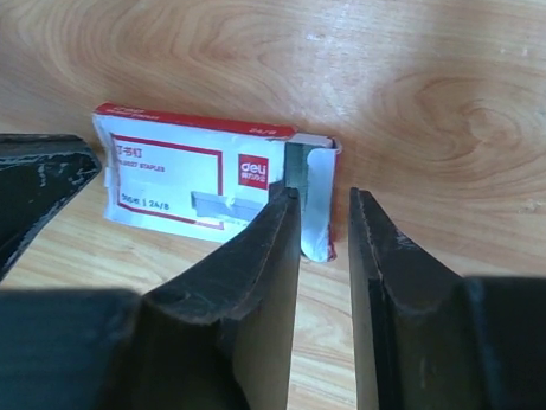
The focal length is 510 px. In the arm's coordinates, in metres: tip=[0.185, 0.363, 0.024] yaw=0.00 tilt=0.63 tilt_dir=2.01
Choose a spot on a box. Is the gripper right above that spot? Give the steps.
Box: pixel (198, 168)
Going straight down, the gripper lands at: (312, 194)
Offset right in the picture: about -0.037 m
Offset up in the picture: about 0.006 m
Picture right, in the arm's axes = (cos(yaw), sin(yaw)) = (cos(0.00), sin(0.00)) = (1.000, 0.000)
Picture up, in the arm's axes = (-sin(yaw), cos(yaw)) = (0.000, 1.000)
Move = offset right * picture right + offset up * picture up = -0.037 * (1.000, 0.000) + 0.006 * (0.000, 1.000) = (-0.037, 0.006) m
New position = tip + move = (0.185, 0.363) + (-0.037, 0.006) = (0.148, 0.369) m
Distance to move = sqrt((-0.037)^2 + 0.006^2) = 0.037 m
Lined up (within 0.02 m)? 0.037 >= 0.02, so no
